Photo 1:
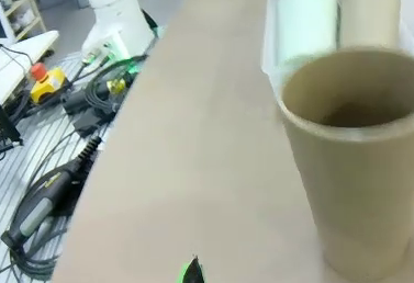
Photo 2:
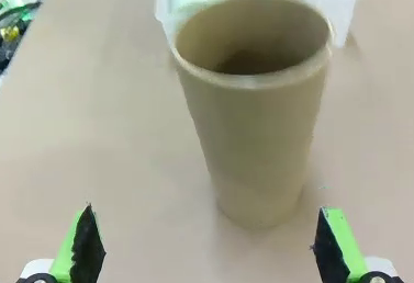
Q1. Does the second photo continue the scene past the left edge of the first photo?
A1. no

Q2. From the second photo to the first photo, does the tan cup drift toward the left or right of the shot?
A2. right

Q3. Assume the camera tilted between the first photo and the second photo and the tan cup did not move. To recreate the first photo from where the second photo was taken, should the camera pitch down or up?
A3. up

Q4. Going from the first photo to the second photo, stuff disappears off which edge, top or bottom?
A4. top

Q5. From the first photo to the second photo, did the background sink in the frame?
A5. no

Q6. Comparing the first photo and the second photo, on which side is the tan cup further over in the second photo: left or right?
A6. left

